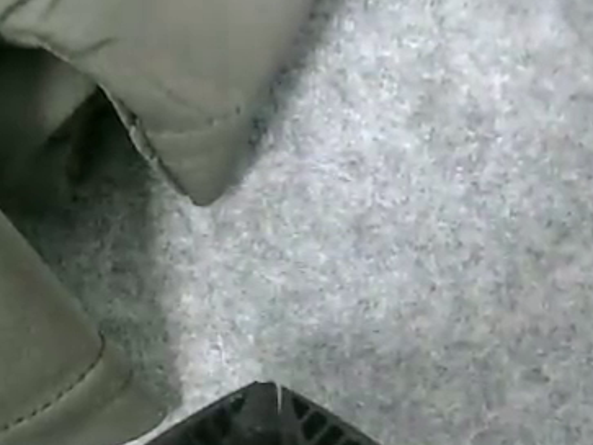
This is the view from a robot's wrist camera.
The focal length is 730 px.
**camera to the bare grey table near x=569, y=220 distance pls
A: 81 millimetres
B: 137 millimetres
C: 48 millimetres**
B

**How far off is the point at x=142, y=62 from whoever took this picture?
A: 67 millimetres
B: 211 millimetres
C: 119 millimetres
D: 38 millimetres**
C

**Estimate the distance between the camera and the point at x=410, y=233.
A: 139 millimetres
B: 264 millimetres**
A

**Find the real distance, not the image one, between the point at x=105, y=151 and the point at x=564, y=69.
A: 17 millimetres
B: 90 millimetres
C: 52 millimetres
D: 30 millimetres**
B

